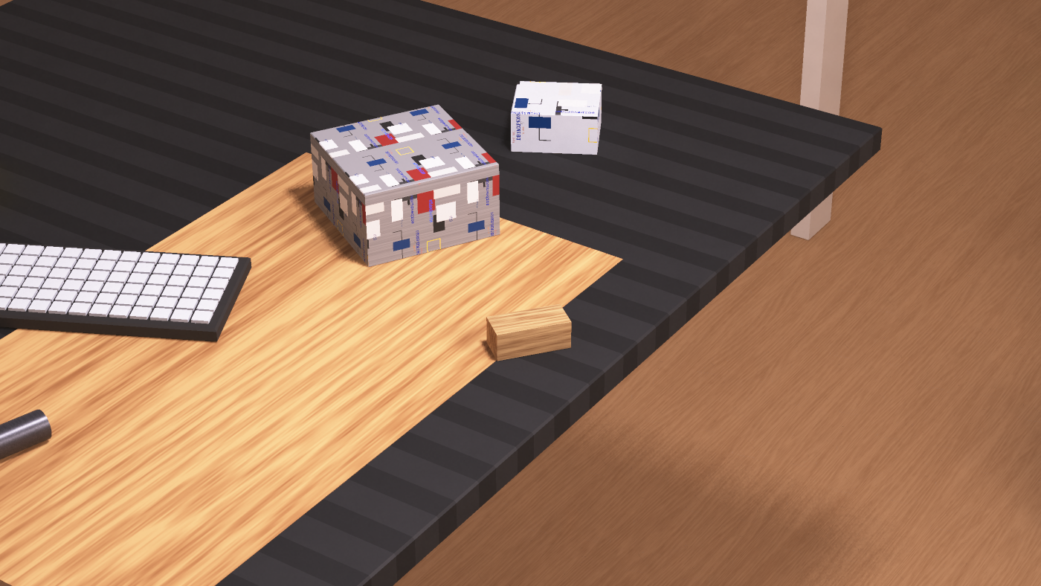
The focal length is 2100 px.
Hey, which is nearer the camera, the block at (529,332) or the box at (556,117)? the block
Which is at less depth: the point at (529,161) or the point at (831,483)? the point at (529,161)
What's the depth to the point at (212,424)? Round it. 1.8 m
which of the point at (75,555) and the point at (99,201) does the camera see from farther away the point at (99,201)
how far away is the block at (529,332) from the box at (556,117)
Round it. 0.4 m
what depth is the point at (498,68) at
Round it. 2.4 m
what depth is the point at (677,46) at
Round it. 4.4 m
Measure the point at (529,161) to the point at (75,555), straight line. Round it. 0.7 m
